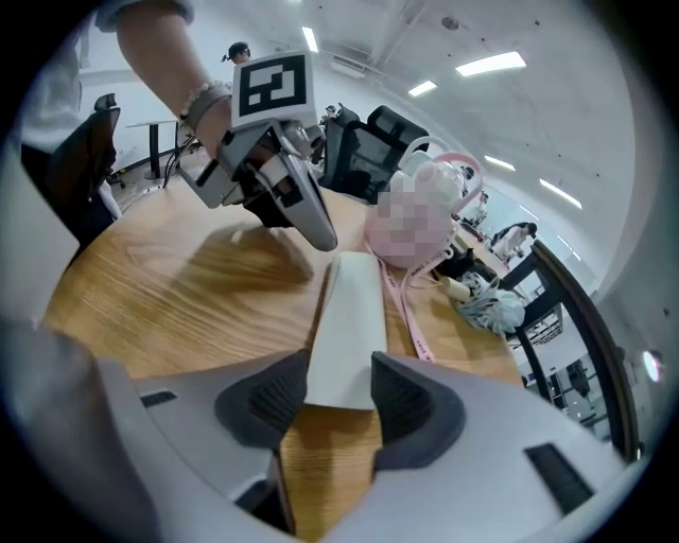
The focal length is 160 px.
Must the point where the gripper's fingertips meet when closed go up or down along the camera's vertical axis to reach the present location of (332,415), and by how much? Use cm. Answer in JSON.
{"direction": "down", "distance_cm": 5.2}

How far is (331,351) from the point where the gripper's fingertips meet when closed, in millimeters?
12

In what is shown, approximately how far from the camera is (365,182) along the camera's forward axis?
0.834 meters

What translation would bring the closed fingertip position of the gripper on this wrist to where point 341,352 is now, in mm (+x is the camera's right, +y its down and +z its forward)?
(6, 10, 9)

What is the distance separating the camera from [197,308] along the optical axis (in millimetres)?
103

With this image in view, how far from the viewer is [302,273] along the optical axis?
0.177 meters

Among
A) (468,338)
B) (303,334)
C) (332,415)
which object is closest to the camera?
(332,415)

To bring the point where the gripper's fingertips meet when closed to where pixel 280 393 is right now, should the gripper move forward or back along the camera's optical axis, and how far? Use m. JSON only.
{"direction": "back", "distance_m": 0.040}

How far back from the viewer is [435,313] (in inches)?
8.98

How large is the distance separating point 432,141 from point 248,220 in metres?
0.338

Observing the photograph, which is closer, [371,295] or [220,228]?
[371,295]

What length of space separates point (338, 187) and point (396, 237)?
0.758 metres

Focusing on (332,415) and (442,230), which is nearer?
(332,415)

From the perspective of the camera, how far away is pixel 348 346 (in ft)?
0.391

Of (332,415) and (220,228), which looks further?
(220,228)

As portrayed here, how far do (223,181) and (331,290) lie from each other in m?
0.149

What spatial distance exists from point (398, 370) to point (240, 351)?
10.9cm

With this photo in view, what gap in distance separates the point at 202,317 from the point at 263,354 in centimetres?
5.9

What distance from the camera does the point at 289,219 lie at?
142 millimetres

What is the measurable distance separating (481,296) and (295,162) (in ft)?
1.073

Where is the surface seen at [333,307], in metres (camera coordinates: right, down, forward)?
(-0.008, 0.032, 0.138)

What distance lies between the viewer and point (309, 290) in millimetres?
165

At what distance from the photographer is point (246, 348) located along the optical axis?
0.338ft

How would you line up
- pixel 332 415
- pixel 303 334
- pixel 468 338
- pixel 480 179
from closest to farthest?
pixel 332 415 < pixel 303 334 < pixel 480 179 < pixel 468 338

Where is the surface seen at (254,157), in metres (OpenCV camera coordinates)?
(-0.078, -0.101, 0.112)

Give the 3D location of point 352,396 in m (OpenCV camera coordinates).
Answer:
(0.008, 0.092, 0.099)

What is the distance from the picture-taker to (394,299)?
20.7cm
